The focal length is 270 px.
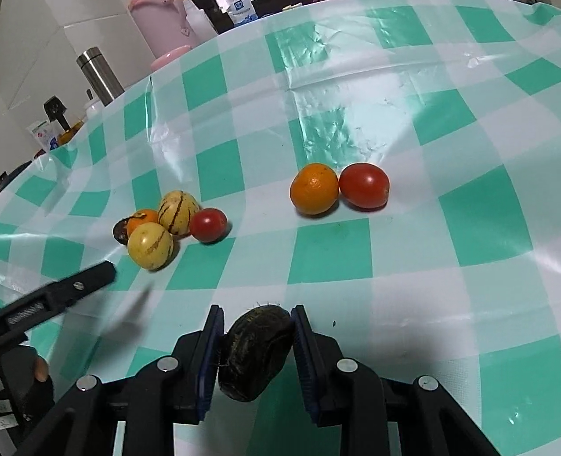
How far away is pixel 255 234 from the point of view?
22.7 centimetres

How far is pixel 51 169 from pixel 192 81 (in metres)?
0.285

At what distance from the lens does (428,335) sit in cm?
11.5

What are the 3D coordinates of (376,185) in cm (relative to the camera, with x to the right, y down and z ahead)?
(6.9, -3.1, 18.6)

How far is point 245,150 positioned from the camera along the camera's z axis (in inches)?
10.41

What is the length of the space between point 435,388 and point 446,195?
138 millimetres

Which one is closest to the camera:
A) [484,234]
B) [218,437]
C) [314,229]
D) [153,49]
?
[218,437]

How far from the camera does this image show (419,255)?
15.3 cm

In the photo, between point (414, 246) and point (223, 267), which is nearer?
point (414, 246)

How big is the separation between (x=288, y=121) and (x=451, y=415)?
9.94 inches

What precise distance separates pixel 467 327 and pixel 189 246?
0.781ft

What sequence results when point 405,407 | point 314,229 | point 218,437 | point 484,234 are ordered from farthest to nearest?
point 314,229 → point 484,234 → point 218,437 → point 405,407

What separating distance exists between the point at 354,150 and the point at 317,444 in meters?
0.217

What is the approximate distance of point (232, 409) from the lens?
11.9 cm

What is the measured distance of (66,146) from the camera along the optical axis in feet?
1.257

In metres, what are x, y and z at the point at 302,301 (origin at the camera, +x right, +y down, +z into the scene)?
(0.014, 0.044, 0.160)

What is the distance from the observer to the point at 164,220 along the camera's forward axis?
246mm

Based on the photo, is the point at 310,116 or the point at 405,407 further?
the point at 310,116

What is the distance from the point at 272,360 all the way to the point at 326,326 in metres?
0.050

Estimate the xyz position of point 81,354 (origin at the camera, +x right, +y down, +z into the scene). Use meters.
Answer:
(-0.191, 0.120, 0.186)

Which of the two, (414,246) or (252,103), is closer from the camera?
(414,246)

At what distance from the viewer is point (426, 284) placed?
0.448ft

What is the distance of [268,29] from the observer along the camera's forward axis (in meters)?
0.240
